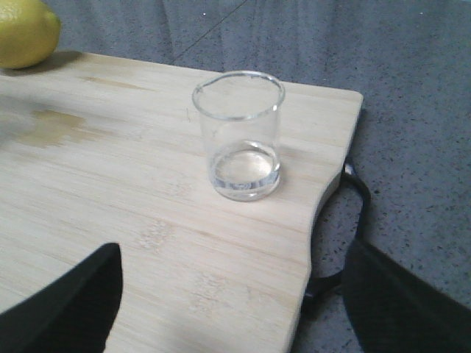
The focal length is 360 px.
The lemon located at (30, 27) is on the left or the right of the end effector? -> left
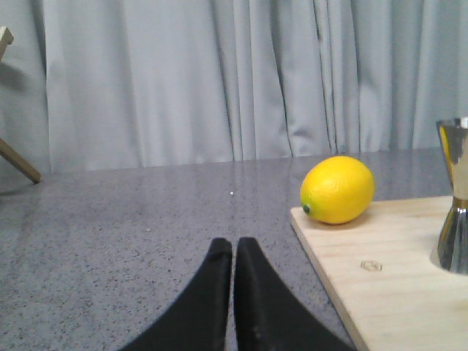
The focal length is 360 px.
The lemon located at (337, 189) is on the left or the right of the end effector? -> right
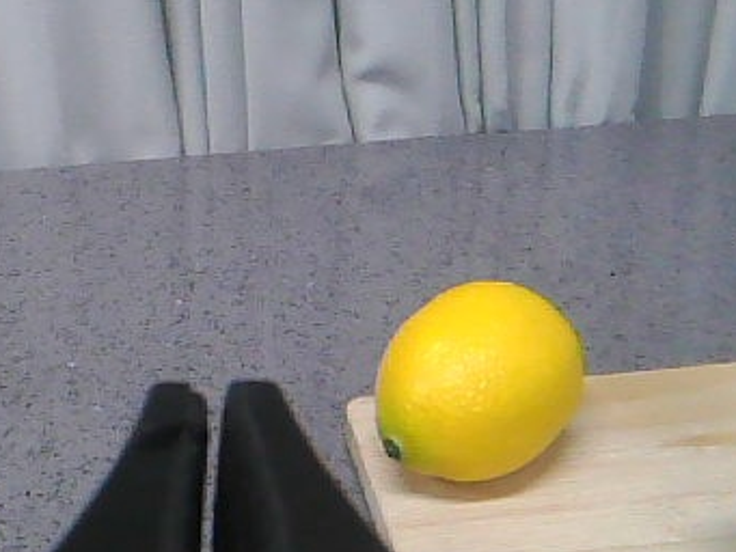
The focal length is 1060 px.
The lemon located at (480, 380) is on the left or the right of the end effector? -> right
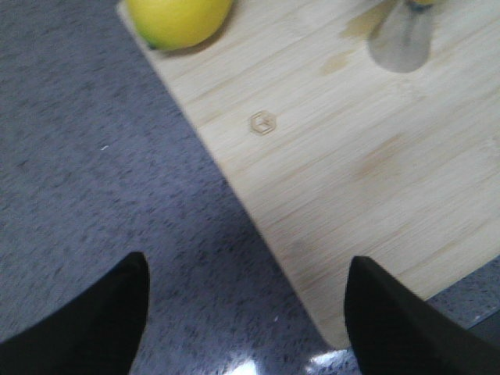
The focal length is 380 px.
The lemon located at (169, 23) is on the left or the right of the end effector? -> left
